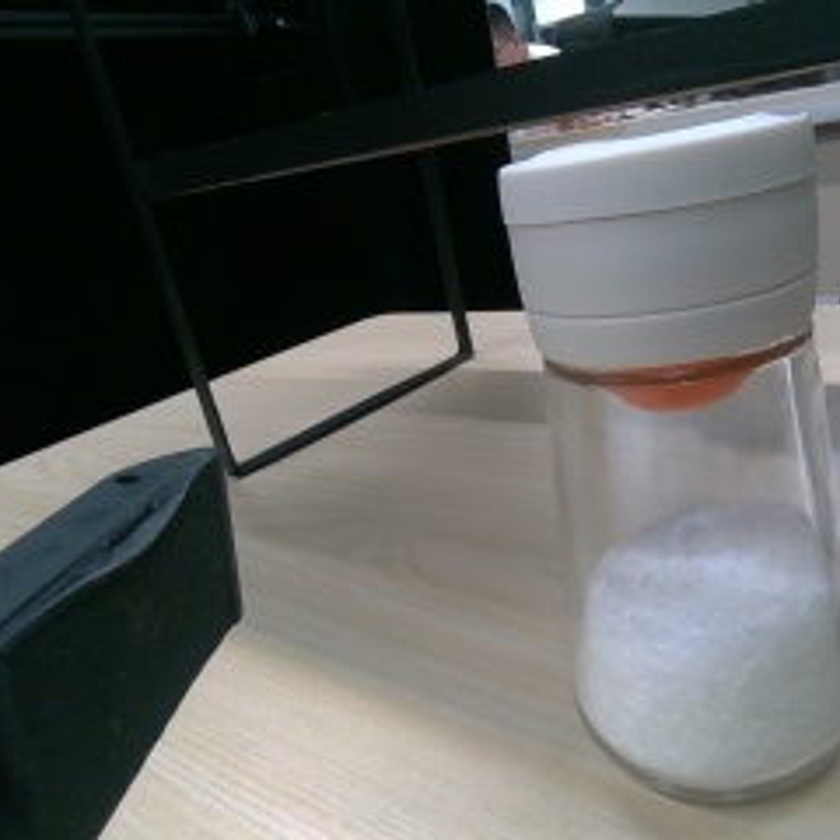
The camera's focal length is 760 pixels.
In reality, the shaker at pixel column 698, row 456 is 0.054m wide.
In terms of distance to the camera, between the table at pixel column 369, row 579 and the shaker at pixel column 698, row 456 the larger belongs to the table.
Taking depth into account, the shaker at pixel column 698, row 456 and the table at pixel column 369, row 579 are 0.174m apart.
